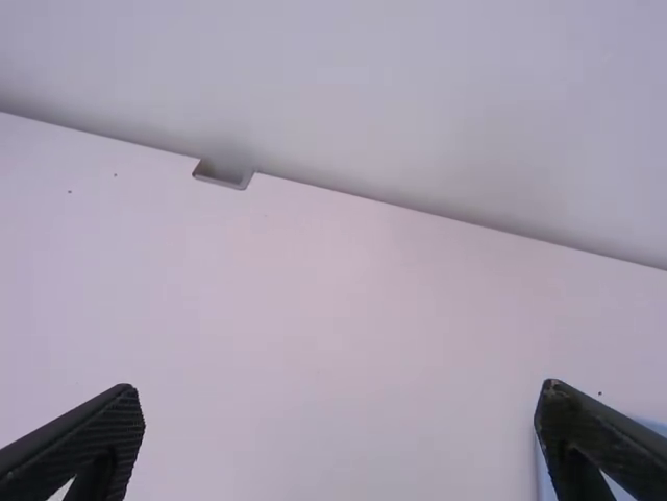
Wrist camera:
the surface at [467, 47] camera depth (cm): 33.5
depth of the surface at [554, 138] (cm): 37.9
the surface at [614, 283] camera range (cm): 42.9
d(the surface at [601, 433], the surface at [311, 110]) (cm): 39.7
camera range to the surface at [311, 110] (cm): 41.8
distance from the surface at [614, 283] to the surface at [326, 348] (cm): 31.5
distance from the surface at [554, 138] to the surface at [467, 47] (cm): 12.3
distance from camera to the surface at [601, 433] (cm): 7.0
